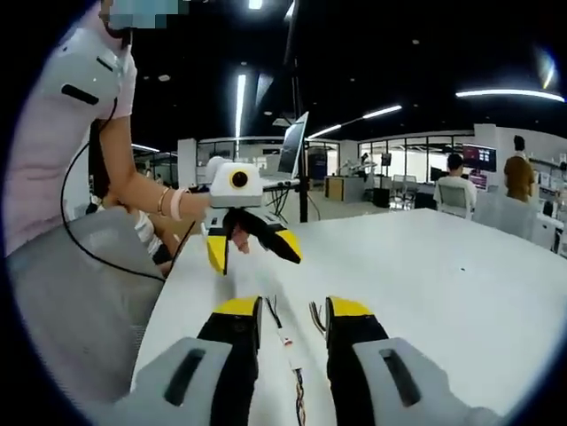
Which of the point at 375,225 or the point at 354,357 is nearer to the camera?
the point at 354,357

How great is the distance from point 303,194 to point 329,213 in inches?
126.18

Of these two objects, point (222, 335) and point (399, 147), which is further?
point (399, 147)

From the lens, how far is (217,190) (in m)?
0.244

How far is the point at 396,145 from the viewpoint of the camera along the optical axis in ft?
16.486

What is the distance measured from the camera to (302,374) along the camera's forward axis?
0.139m

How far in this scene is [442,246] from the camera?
405 millimetres

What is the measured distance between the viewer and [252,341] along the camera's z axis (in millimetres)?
68

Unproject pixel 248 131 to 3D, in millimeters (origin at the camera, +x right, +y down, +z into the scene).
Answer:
(-1215, -2457, 5010)

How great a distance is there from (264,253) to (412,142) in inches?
242.98

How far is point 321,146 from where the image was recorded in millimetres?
5303

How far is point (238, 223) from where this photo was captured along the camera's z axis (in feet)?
0.867

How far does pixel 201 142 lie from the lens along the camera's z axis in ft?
15.798

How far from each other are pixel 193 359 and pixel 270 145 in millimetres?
5578

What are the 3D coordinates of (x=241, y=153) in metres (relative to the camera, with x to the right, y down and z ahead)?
(-1.411, -1.791, 5.112)

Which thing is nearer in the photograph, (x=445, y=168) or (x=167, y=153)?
(x=445, y=168)

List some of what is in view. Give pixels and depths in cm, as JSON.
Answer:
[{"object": "white connector", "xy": [285, 340], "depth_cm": 18.7}, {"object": "table", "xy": [443, 266], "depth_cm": 30.5}]

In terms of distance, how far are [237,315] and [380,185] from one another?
5687 mm
